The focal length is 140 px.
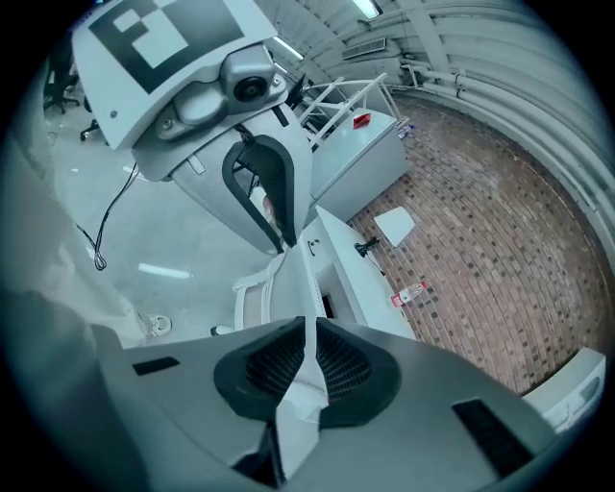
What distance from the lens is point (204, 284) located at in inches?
30.83

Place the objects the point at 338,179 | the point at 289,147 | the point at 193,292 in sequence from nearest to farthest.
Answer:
the point at 289,147 → the point at 193,292 → the point at 338,179

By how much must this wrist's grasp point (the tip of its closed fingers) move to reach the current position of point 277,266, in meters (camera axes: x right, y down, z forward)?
(-0.117, 0.019, 0.423)

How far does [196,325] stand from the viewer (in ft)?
2.05

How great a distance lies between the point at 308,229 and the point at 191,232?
2.885 feet

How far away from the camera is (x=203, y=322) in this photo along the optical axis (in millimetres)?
659

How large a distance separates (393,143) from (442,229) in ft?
2.48

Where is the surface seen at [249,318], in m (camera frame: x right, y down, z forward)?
(-0.238, 0.277, 0.506)

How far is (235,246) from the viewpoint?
1.14 meters

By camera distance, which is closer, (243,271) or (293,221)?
(293,221)

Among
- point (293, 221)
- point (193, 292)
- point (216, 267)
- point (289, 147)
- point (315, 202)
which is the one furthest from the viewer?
point (315, 202)

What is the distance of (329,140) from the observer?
1.13 metres

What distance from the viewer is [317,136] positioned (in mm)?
1193

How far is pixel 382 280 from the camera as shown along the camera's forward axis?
927 mm

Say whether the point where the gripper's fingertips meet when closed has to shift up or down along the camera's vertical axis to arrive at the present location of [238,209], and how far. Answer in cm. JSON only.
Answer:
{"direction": "up", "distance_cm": 7.8}

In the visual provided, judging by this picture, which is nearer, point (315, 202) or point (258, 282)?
point (258, 282)

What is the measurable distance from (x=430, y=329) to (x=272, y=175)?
131.4 centimetres

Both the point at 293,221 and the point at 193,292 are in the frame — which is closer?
the point at 293,221

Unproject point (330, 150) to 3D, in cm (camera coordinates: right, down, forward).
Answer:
(16.8, -83.3, 109.5)

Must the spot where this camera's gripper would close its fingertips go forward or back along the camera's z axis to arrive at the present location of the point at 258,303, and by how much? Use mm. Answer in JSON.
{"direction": "forward", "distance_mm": 445}

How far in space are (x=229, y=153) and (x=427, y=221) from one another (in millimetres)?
1368

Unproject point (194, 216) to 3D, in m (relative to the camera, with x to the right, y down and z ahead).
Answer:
(-0.944, -0.252, 0.981)

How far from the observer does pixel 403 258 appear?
1081mm

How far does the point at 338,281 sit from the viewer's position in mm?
1053

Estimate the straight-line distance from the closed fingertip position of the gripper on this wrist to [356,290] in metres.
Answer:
0.54

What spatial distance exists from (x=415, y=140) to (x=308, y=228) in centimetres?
152.4

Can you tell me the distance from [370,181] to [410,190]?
41.1 cm
